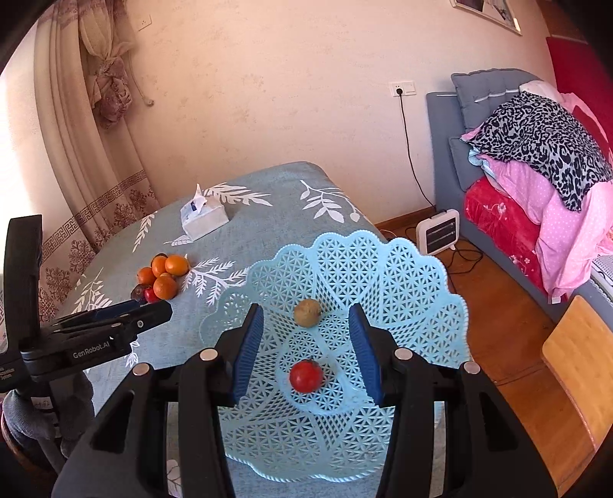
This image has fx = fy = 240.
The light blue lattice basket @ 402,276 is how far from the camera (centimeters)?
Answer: 19.5 cm.
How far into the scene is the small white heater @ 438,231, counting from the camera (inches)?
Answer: 46.0 in.
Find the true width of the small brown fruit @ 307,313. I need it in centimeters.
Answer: 2.7 cm.
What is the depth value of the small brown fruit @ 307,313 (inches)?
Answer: 8.6 in.
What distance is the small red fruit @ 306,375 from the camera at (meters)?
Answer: 0.161 m.
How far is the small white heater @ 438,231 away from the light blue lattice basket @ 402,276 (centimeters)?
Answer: 118.9 cm.
